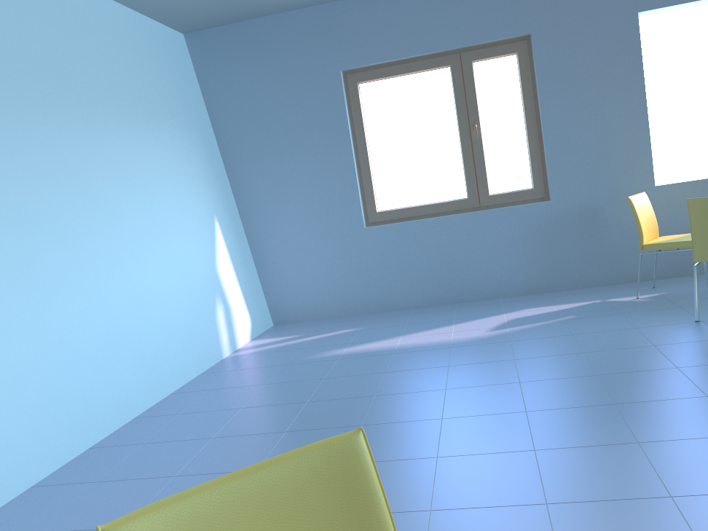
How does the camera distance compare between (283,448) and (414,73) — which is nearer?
(283,448)

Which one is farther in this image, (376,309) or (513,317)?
(376,309)

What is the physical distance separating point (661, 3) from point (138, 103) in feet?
12.3

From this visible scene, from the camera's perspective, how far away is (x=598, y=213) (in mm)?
4928

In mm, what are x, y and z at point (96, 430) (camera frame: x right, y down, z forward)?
(-1265, 809, 3175)

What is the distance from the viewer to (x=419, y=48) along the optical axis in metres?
5.00

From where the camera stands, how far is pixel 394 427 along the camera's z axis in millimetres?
2751

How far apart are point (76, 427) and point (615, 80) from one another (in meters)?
4.25

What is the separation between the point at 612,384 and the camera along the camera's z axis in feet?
9.35

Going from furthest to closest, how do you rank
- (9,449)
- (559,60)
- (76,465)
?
(559,60) → (76,465) → (9,449)

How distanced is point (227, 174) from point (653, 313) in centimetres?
341

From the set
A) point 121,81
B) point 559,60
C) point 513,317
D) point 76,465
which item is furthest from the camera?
point 559,60

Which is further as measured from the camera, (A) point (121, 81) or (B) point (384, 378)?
(A) point (121, 81)

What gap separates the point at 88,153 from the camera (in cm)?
353

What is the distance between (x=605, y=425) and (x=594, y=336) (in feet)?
4.26

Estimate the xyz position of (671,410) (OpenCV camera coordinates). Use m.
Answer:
(1.22, 0.56, 2.48)

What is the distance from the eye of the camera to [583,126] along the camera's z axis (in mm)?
4863

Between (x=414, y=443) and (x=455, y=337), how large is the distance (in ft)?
5.40

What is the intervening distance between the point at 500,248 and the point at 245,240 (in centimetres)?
209

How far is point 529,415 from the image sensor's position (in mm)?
2650

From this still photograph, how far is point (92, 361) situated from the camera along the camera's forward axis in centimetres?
321

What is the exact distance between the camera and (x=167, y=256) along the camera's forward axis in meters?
4.08

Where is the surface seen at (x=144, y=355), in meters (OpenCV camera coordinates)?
(-1.18, 0.51, 3.64)
